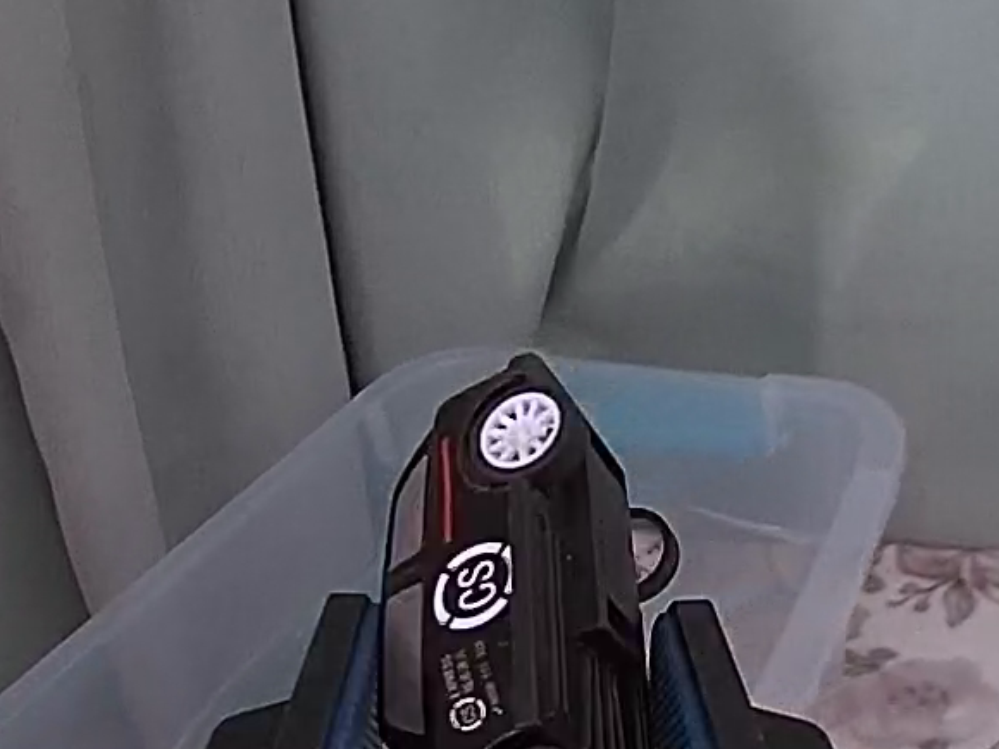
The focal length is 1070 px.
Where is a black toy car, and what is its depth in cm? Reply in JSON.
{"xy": [510, 574], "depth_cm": 10.5}
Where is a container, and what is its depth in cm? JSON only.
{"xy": [769, 481], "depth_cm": 38.2}
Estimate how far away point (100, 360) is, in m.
0.361
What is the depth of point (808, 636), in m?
0.257
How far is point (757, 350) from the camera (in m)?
0.454
